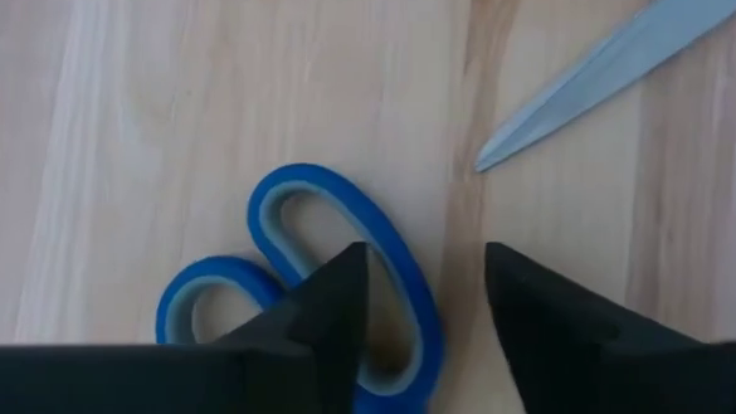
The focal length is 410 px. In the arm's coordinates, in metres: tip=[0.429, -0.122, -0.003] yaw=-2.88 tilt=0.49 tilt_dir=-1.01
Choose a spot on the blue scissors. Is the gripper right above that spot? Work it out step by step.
Blue scissors: pixel (419, 298)
Where the gripper would land: (428, 261)
Error right in the picture ≈ -0.002 m
Error up in the picture ≈ -0.009 m
Picture right, in the arm's axes = (cos(yaw), sin(yaw)) = (cos(-2.88), sin(-2.88)) = (-0.966, -0.259)
Picture up, in the arm's axes = (-sin(yaw), cos(yaw)) = (0.259, -0.966)
Move = error right × picture right + error up × picture up = -0.002 × (-0.966, -0.259) + (-0.009) × (0.259, -0.966) = (0.000, 0.009) m
Target = tip + move = (0.429, -0.122) + (0.000, 0.009) = (0.429, -0.113) m
Length of the move = √(0.000² + 0.009²) = 0.009 m
Lined up (within 0.02 m)? 0.009 < 0.02, so yes
